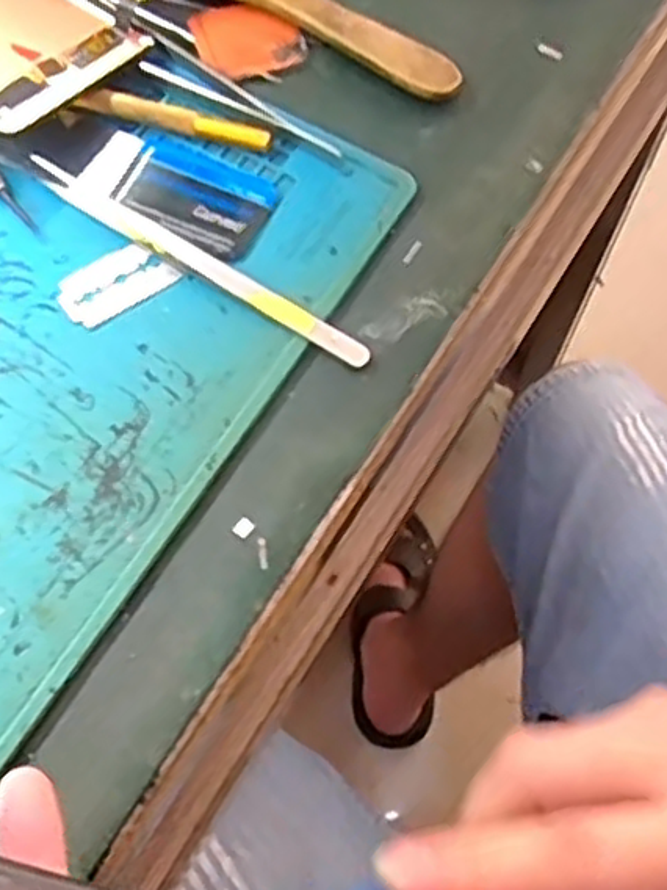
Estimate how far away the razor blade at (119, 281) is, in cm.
32.3
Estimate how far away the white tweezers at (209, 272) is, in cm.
32.2
